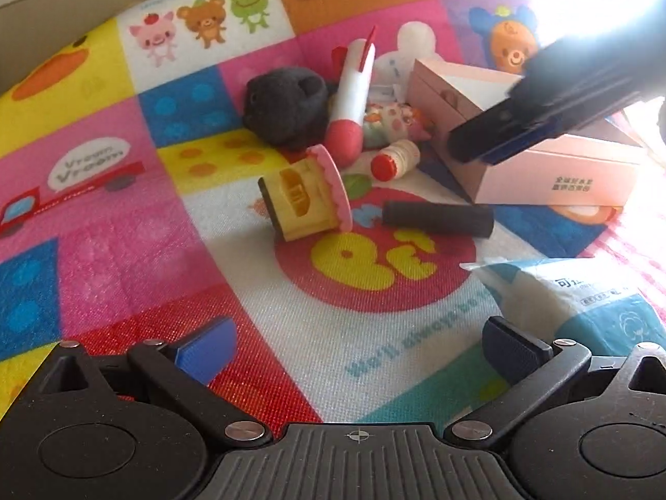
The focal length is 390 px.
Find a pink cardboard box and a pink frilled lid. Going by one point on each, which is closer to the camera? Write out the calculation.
Pink cardboard box: pixel (589, 167), depth ≈ 29.7 cm
Pink frilled lid: pixel (320, 153), depth ≈ 21.6 cm
Compare the depths: 21.6 < 29.7
Closer: pink frilled lid
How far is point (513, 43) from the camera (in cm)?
47.1
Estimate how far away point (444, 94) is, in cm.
34.1
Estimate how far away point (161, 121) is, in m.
0.35
